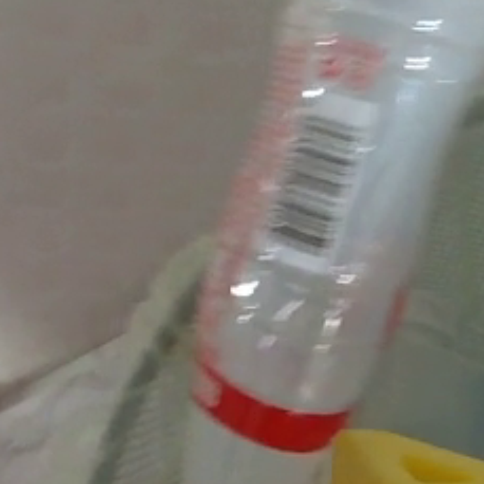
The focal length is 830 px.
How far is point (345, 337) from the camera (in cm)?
21.9
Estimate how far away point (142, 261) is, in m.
0.631
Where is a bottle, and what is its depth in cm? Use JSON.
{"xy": [398, 3], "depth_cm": 20.3}
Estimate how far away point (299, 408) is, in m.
0.223
